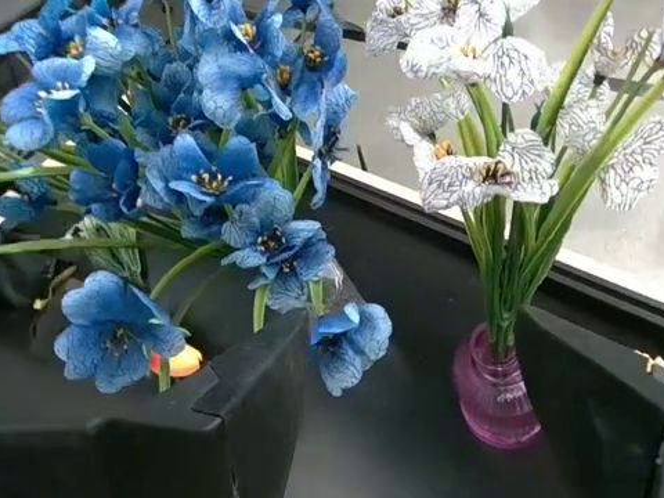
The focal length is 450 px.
1. The blue blossom at <121, 329> or the pink vase, farther from camera?
Options: the blue blossom | the pink vase
the pink vase
2. I'm curious how wide the blue blossom at <121, 329> is.
Options: 0.9 centimetres | 3.5 centimetres | 2.2 centimetres | 1.4 centimetres
3.5 centimetres
